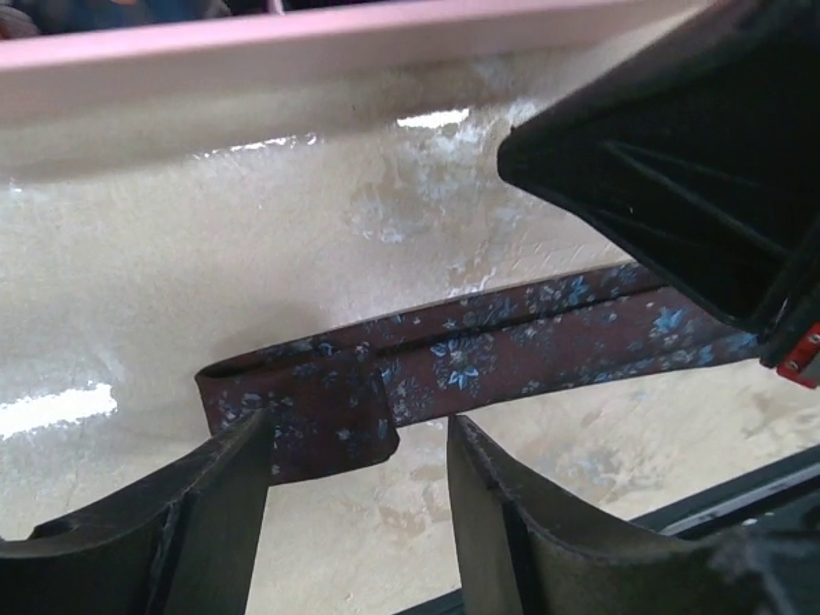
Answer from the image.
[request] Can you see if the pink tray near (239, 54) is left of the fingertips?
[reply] Yes.
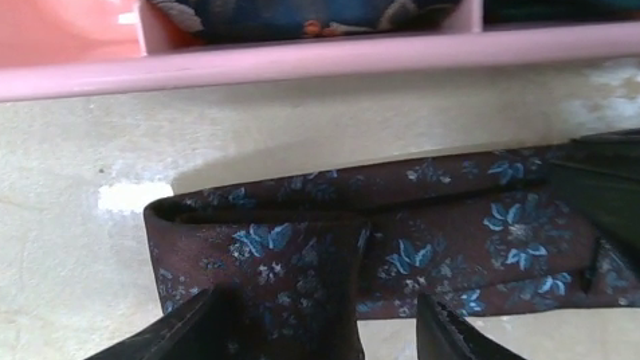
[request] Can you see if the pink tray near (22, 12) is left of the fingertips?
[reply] Yes.
